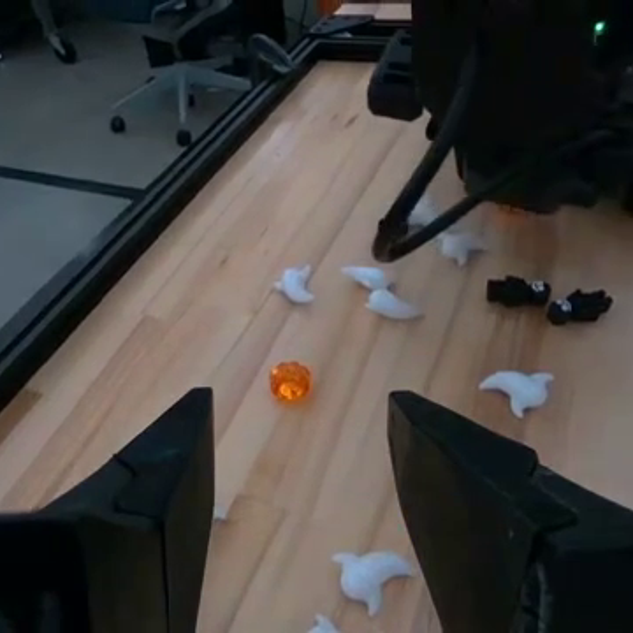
What's the fingertip-to-target distance if the target is the white ghost at column 523, row 385 in centimeters? A rough figure will do. -> 21 centimeters.
Distance from the end of the fingers to the orange ball, please. In centimeters, please. A rough figure will do. -> 20 centimeters.
